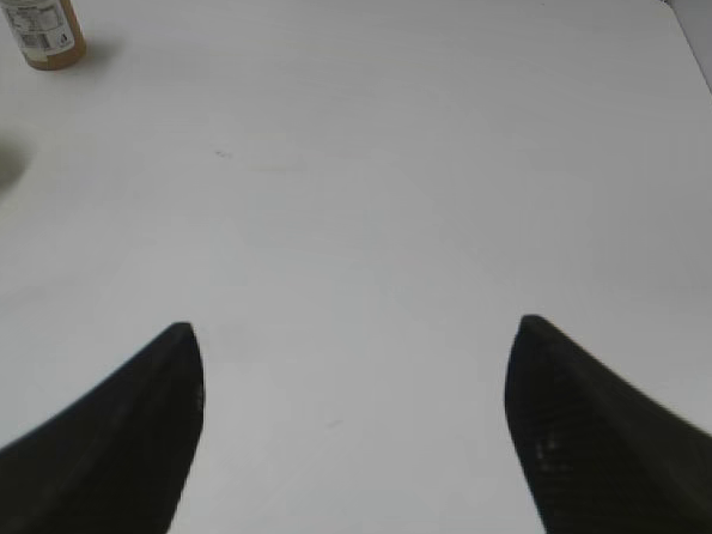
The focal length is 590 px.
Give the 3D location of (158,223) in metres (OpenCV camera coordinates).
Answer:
(-0.133, -0.030, 0.400)

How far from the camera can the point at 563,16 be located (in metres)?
0.550

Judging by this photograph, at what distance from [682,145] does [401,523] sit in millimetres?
357

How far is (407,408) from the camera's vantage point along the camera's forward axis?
33.0 centimetres

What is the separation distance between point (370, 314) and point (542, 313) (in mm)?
107

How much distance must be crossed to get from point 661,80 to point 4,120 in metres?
0.534

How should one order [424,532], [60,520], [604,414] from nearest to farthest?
1. [60,520]
2. [604,414]
3. [424,532]

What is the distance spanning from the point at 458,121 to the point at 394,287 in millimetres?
168

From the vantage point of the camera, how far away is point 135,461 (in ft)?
0.286

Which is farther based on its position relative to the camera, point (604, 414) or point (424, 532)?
point (424, 532)

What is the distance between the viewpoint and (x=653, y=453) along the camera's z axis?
0.075m

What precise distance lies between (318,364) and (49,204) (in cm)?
22.1

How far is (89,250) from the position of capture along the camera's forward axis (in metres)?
0.385

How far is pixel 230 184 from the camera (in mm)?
421

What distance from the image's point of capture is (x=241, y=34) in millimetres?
523

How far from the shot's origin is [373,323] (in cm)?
35.9

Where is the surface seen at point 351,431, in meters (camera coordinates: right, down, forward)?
(-0.003, 0.089, 0.322)

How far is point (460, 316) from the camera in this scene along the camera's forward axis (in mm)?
363

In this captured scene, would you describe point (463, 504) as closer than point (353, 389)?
Yes

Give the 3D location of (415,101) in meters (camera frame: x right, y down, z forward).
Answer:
(0.049, -0.136, 0.477)

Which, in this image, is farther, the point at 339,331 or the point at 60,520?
the point at 339,331

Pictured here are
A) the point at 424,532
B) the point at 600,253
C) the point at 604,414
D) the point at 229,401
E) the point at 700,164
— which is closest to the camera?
the point at 604,414

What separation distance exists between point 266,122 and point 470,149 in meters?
0.161
